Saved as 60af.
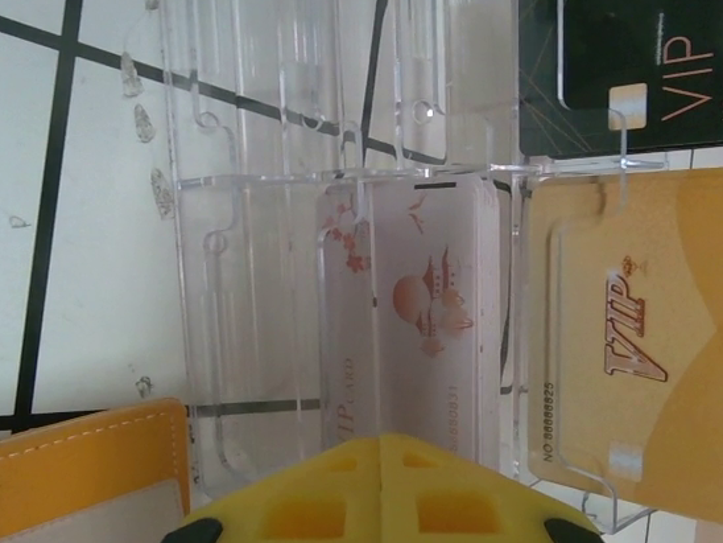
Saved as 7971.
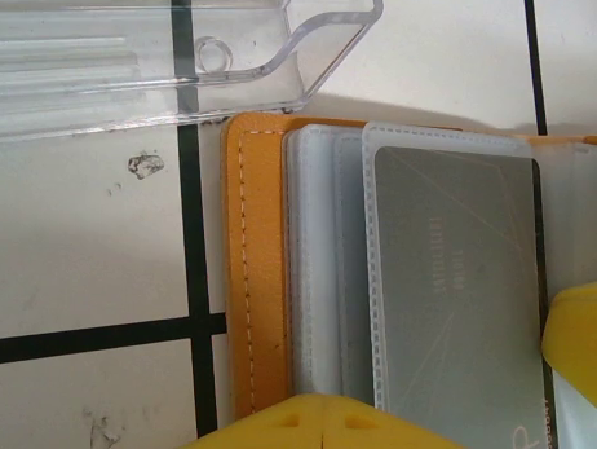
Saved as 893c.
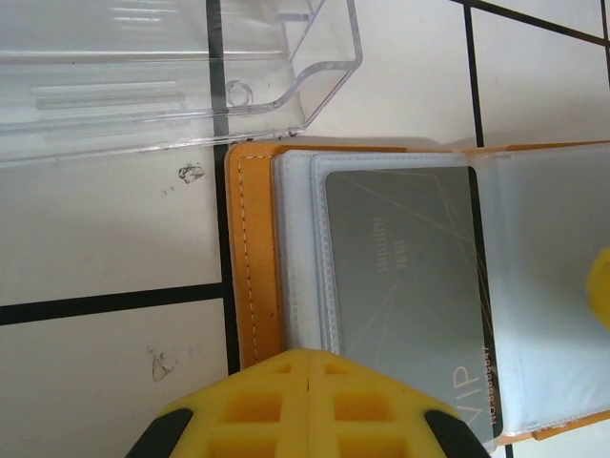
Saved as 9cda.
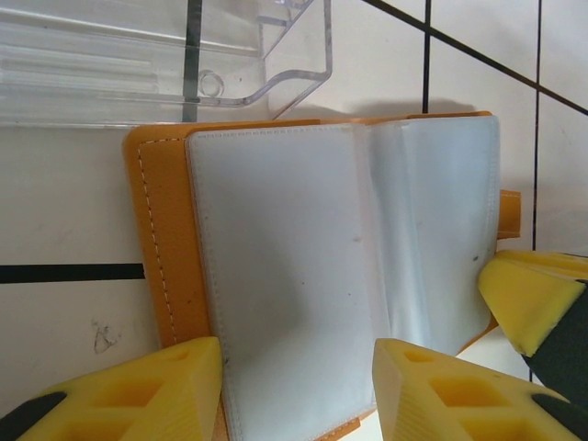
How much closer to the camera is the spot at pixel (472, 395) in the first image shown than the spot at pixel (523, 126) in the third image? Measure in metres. 0.029
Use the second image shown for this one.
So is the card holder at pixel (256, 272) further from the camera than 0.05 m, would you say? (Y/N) Y
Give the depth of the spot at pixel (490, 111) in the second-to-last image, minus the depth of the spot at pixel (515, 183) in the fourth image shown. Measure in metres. -0.047
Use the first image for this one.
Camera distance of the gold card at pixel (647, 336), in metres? 0.131
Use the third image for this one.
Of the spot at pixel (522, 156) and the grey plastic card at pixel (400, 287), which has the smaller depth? grey plastic card at pixel (400, 287)
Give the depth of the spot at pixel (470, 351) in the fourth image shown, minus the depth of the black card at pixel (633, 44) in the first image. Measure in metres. 0.046
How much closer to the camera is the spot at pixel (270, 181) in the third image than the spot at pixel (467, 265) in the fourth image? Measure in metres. 0.051
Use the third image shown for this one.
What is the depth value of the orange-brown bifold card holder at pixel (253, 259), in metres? 0.094
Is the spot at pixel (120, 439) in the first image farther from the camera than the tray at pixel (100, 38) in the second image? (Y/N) Y
